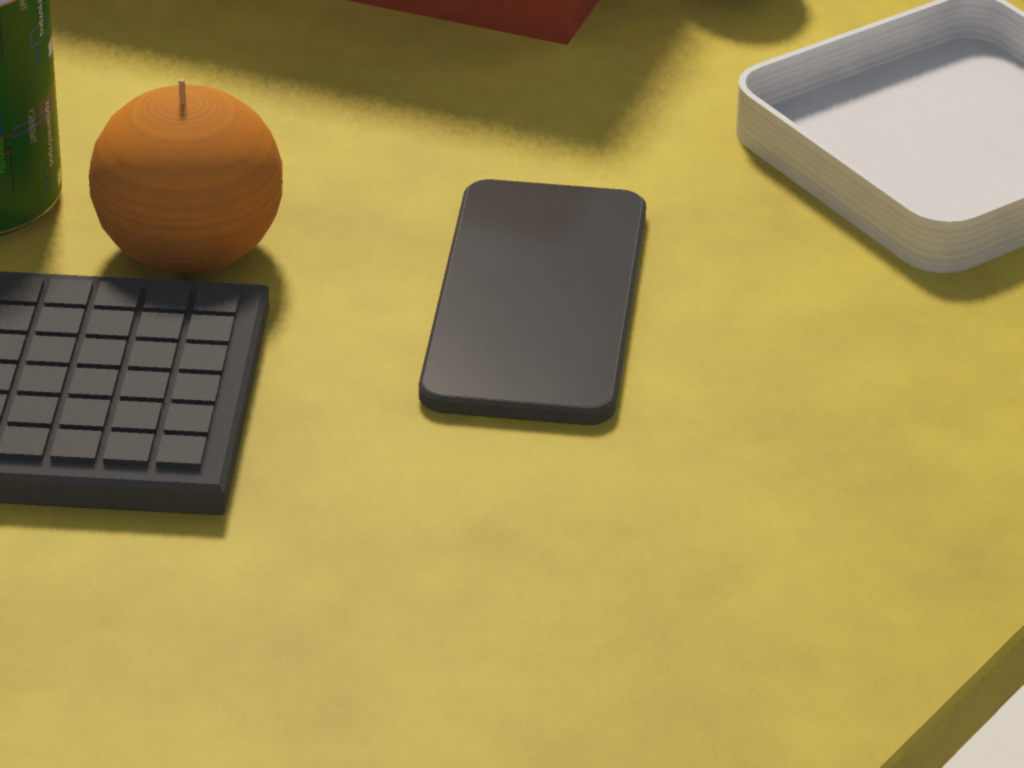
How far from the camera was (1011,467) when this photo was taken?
1259 millimetres

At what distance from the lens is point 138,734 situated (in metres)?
1.13

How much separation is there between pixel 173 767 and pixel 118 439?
15.9 centimetres

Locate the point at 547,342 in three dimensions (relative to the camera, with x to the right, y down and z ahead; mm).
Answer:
(13, -16, 1304)

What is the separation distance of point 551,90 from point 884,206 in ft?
0.58

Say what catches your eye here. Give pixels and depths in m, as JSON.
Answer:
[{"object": "phone", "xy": [535, 303], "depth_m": 1.325}]

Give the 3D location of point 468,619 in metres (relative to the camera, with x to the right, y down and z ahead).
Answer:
(-0.015, 0.081, 1.183)

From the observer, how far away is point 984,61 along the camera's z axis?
148.9 cm

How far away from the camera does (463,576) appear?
1202 millimetres

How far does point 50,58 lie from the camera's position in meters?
1.35

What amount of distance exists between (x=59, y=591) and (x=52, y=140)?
245 mm

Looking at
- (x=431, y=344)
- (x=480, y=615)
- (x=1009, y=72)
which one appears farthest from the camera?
(x=1009, y=72)

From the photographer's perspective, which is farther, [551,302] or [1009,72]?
[1009,72]

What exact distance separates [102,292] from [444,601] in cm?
21.0

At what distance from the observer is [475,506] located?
1235mm

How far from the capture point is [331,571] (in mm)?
1203

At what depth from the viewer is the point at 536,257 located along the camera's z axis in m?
1.35
